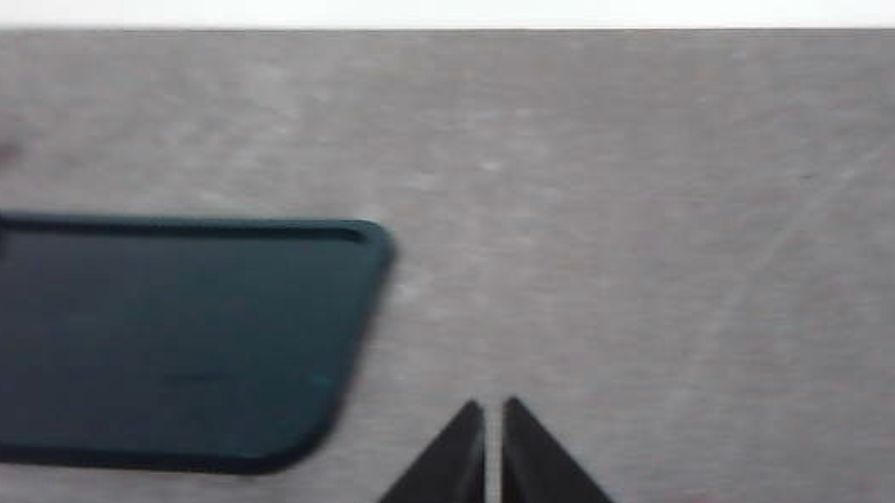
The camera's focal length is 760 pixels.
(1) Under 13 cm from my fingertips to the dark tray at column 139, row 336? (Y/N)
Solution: N
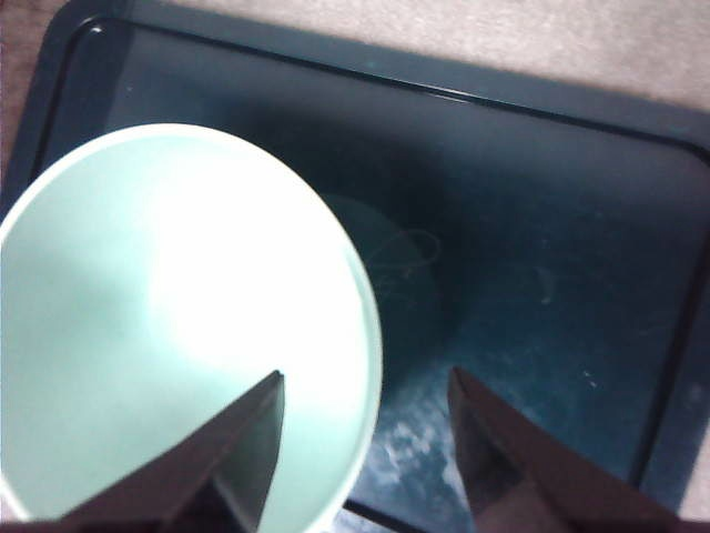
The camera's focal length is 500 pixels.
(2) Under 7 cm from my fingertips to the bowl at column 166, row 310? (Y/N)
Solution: N
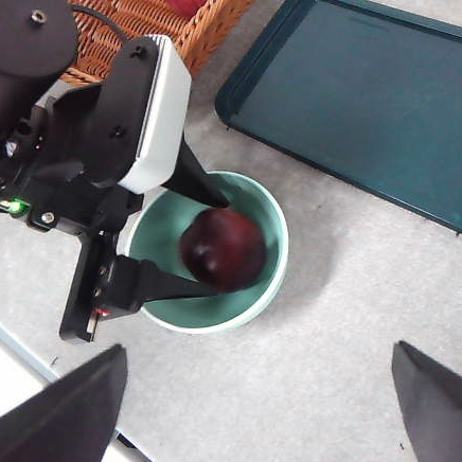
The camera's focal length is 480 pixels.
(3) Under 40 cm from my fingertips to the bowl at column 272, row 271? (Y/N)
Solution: Y
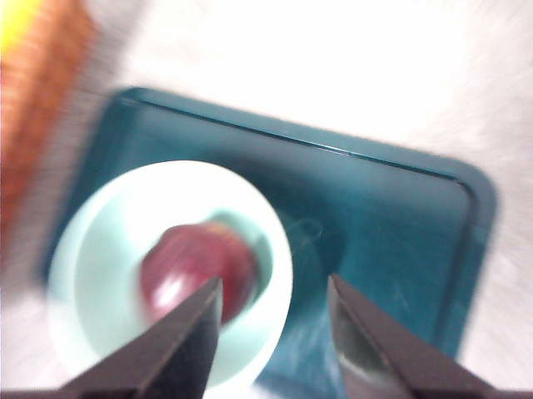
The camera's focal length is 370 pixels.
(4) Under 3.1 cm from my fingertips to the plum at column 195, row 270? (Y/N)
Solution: N
